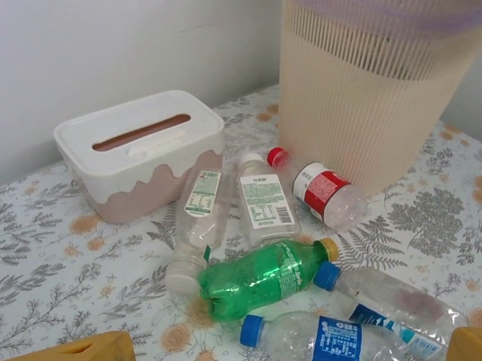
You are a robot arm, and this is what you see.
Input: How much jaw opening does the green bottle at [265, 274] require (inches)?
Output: Approximately 2.4 in.
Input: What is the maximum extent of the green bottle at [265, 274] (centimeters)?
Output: Approximately 16.1 cm.
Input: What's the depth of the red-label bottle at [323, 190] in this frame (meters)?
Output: Approximately 0.448 m.
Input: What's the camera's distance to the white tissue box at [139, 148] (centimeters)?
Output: Approximately 42.3 cm.
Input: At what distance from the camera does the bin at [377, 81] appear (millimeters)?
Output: Approximately 399 mm.
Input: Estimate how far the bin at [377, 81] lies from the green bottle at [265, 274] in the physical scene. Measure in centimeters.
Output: Approximately 24.9 cm.
